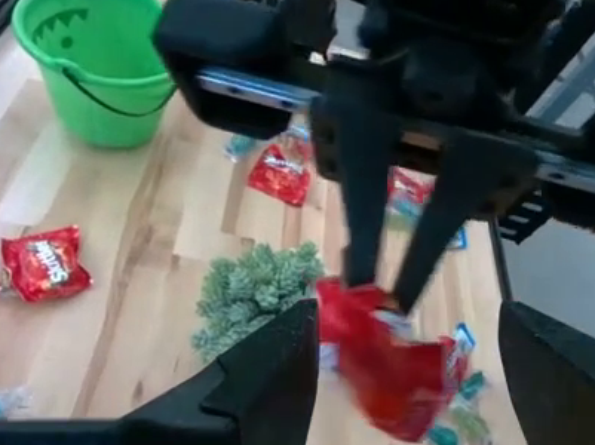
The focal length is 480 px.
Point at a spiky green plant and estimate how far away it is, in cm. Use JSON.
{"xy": [252, 285], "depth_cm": 41.5}
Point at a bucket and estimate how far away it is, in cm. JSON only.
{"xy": [82, 22], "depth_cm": 55.2}
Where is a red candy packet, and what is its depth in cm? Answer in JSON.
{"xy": [42, 263], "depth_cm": 46.1}
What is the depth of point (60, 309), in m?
0.461
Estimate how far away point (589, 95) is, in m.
2.689
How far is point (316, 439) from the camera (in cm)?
48.9
